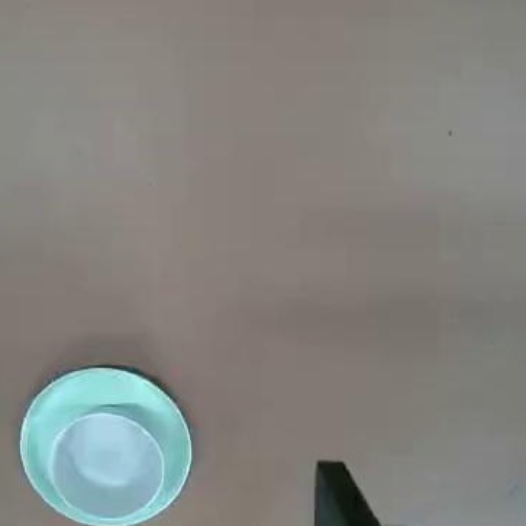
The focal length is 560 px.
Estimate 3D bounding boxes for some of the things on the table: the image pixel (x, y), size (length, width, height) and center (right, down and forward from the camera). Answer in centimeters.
- white cup: [106, 464], [12.3, 11.8, 1.9], [-16.9, 22.0, 59.1] cm

